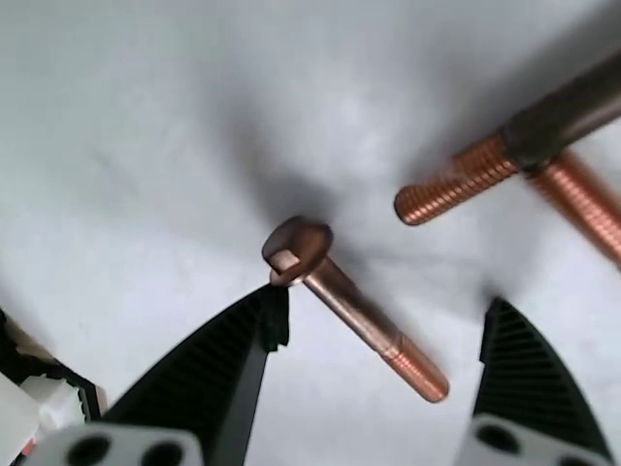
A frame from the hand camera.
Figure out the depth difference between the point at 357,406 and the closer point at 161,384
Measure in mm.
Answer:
Around 69 mm.
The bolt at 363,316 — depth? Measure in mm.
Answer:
Around 124 mm.
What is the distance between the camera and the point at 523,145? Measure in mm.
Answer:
Around 84 mm.
